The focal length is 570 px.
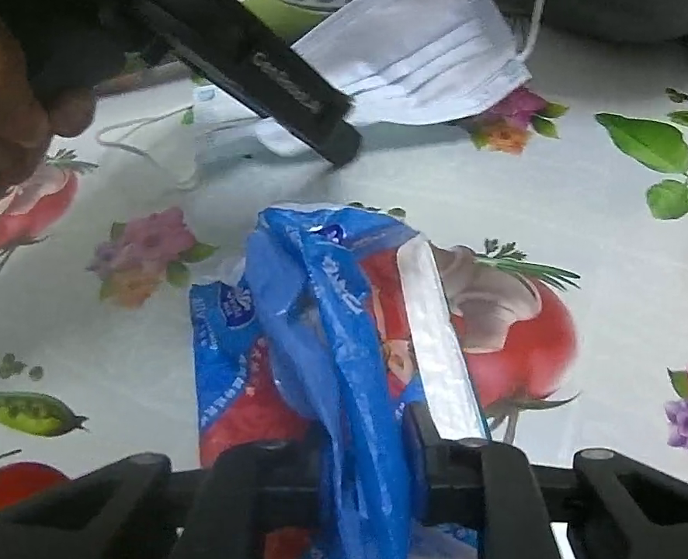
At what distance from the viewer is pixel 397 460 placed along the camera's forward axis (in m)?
0.110

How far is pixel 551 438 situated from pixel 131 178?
0.768ft

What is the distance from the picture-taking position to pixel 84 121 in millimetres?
190

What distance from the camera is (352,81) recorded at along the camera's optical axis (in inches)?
11.32

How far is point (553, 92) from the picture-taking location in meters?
0.278

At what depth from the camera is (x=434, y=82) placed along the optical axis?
0.269 metres

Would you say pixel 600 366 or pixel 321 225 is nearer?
pixel 321 225

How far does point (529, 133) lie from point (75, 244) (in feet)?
0.750

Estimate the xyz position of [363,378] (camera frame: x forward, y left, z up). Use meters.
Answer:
(0.122, -0.004, -0.021)

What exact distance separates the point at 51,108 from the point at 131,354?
3.98 inches

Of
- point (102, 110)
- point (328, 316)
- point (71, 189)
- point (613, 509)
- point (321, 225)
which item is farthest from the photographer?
point (102, 110)

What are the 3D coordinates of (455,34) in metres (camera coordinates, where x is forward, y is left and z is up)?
(0.265, -0.055, 0.122)

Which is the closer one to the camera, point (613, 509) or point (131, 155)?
point (613, 509)

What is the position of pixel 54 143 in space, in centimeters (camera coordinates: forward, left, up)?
(31.7, 17.9, 8.4)

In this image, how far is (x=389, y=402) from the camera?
12.1 cm

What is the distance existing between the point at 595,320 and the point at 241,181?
0.170m

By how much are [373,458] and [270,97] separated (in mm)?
122

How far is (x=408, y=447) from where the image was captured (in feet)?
0.367

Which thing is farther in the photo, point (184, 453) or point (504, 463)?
point (184, 453)

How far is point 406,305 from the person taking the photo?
0.144 meters

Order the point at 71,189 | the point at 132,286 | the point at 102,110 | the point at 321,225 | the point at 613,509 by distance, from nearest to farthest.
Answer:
1. the point at 613,509
2. the point at 321,225
3. the point at 132,286
4. the point at 71,189
5. the point at 102,110

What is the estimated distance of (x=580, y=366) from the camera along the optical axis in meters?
0.192

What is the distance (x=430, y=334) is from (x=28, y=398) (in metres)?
0.175
